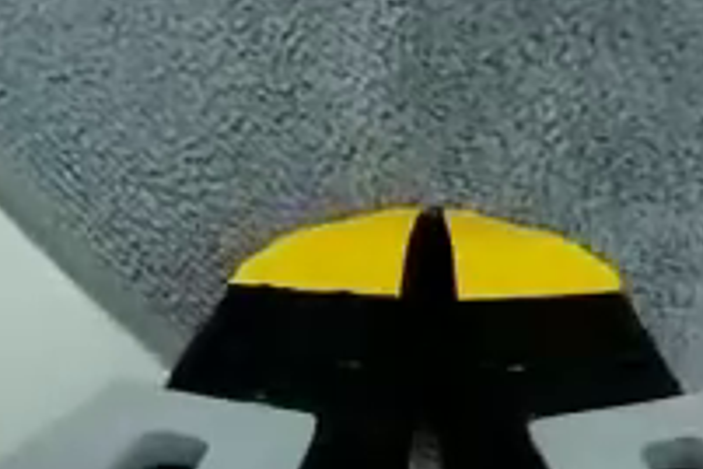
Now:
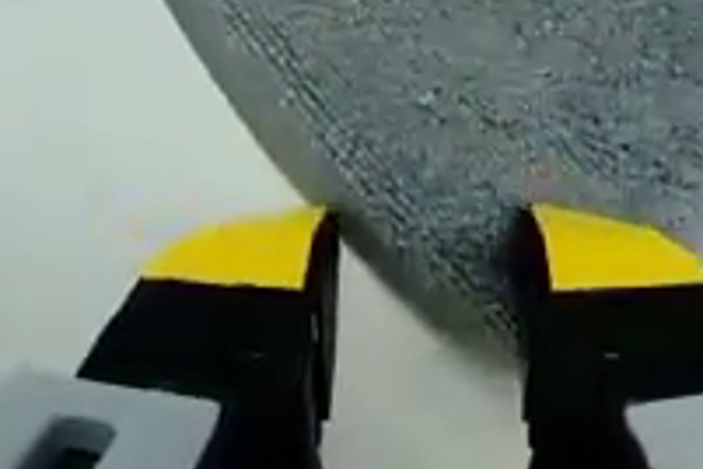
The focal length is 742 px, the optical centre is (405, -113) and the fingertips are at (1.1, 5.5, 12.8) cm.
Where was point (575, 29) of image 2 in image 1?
[502, 201]
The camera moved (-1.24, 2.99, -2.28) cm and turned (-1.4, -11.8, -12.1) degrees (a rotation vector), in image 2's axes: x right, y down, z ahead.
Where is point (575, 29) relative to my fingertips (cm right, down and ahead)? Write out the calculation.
Match in image 1: (502, 201)
Lens distortion: too large to triangulate
Estimated depth ≈ 14.2 cm
Right of the camera ≈ 3.4 cm
Down from the camera ≈ 2.8 cm
From the fingertips = (right, down, depth) - fingertips = (3.4, 2.8, 14.2) - (1.1, 5.5, 12.8) = (2.3, -2.7, 1.4) cm
Would closing now pinch that exact spot? no
